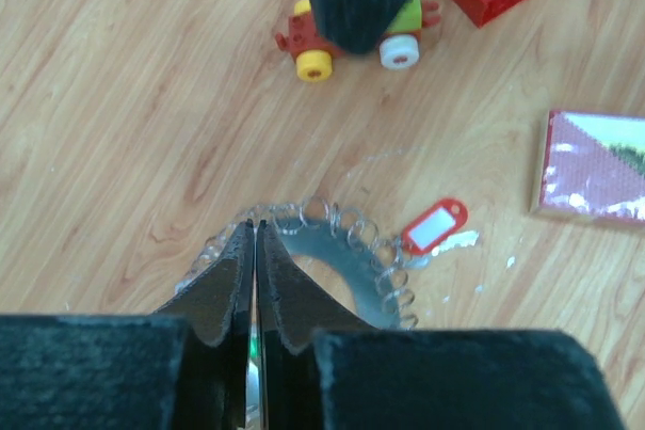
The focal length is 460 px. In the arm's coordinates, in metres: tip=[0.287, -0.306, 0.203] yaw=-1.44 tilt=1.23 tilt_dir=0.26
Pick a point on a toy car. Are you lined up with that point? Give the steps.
Toy car: pixel (312, 51)
Going straight down, the gripper lands at: (347, 285)
Offset right in the image ≈ -0.012 m
Offset up in the image ≈ 0.169 m
Image right, in the arm's axes = (cos(yaw), sin(yaw)) = (cos(-1.44), sin(-1.44)) = (0.130, -0.991)
Image up, in the arm's axes = (-sin(yaw), cos(yaw)) = (0.991, 0.130)
Move = offset right × image right + offset up × image up = -0.012 × (0.130, -0.991) + 0.169 × (0.991, 0.130) = (0.166, 0.034) m
Goal = tip + move = (0.287, -0.306) + (0.166, 0.034) = (0.453, -0.272) m
Distance to move = √(0.166² + 0.034²) = 0.169 m
Lined up (within 0.02 m)? 0.169 ≥ 0.02, so no
